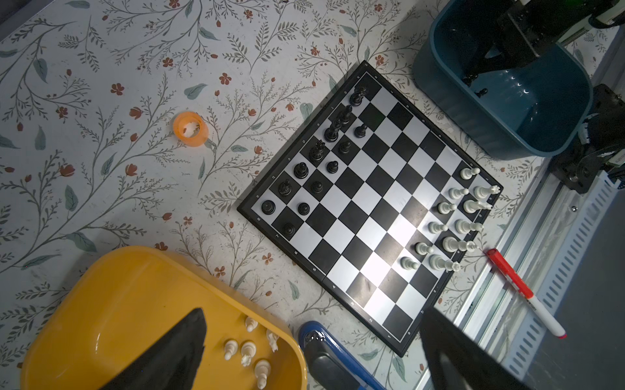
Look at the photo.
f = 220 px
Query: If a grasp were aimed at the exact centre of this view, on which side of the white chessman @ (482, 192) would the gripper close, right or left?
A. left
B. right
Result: A
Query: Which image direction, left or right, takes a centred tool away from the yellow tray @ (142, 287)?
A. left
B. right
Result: B
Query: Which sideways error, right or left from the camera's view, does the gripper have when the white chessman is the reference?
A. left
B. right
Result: A
